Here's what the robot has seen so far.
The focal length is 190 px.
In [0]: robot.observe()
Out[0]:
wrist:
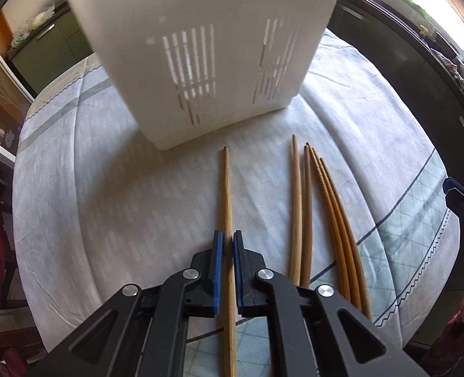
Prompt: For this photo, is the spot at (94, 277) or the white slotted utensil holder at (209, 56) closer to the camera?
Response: It's the white slotted utensil holder at (209, 56).

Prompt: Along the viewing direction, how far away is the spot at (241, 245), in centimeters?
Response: Depth: 10.5 cm.

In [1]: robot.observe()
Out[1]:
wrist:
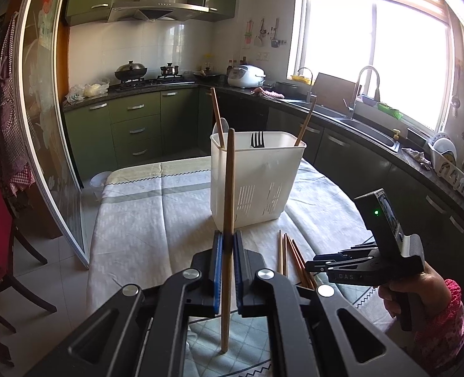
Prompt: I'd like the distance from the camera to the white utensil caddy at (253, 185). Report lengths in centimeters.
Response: 29.2 cm or so.

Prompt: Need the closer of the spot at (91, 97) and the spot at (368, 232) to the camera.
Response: The spot at (368, 232) is closer.

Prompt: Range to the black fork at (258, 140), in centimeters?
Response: It's about 31.6 cm away.

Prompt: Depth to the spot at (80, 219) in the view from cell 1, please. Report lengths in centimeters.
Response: 108.8 cm.

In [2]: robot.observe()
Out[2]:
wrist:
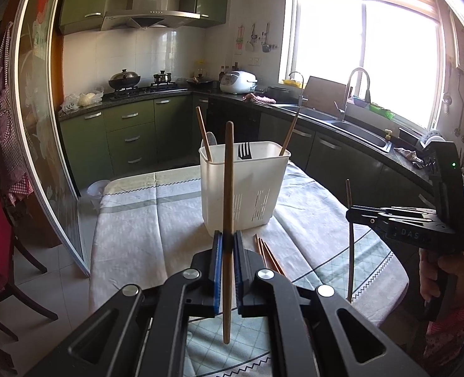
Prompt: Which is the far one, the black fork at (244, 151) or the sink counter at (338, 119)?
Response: That's the sink counter.

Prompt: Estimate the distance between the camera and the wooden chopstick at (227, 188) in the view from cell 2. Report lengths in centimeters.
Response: That's 12.0 cm.

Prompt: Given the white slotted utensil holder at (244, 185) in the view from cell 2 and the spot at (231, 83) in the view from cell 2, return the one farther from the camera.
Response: The spot at (231, 83) in the view from cell 2, by depth.

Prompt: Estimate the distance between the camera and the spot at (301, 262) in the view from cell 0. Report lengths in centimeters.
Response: Approximately 12.7 cm.

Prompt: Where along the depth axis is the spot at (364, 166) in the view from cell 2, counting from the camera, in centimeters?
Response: The depth is 77.8 cm.

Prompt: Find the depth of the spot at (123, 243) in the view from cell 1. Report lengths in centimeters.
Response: Looks like 28.6 cm.

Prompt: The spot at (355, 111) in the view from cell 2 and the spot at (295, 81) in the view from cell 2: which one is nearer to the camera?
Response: Pretty sure it's the spot at (355, 111) in the view from cell 2.

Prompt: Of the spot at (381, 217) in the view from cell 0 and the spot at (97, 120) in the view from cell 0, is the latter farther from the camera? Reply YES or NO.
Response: YES.

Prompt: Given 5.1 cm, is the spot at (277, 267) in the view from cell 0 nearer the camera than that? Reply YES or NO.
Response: NO.

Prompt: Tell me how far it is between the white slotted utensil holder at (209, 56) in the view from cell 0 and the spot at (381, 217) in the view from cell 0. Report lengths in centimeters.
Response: It's about 18.6 cm.

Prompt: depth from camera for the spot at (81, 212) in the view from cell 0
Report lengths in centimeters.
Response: Roughly 13.0 cm.

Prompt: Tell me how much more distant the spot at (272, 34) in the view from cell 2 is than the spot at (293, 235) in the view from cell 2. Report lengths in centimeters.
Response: Looks like 101.2 cm.

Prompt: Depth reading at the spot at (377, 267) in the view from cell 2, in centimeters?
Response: I'd estimate 29.9 cm.

